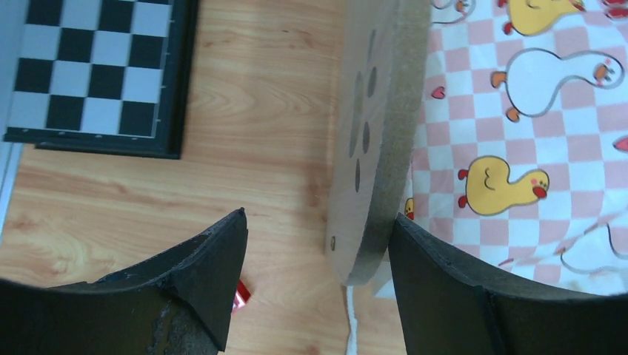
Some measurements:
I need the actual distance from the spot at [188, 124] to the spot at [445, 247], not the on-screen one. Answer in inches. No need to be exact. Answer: Roughly 13 in.
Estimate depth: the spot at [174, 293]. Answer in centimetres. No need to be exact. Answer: 7 cm from the camera.
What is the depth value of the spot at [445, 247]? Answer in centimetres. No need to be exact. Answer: Its depth is about 10 cm.
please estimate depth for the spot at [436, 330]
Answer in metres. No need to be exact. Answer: 0.09 m or so.
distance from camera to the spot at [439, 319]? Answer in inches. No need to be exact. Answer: 3 in, roughly.
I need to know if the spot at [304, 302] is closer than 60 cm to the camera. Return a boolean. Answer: True
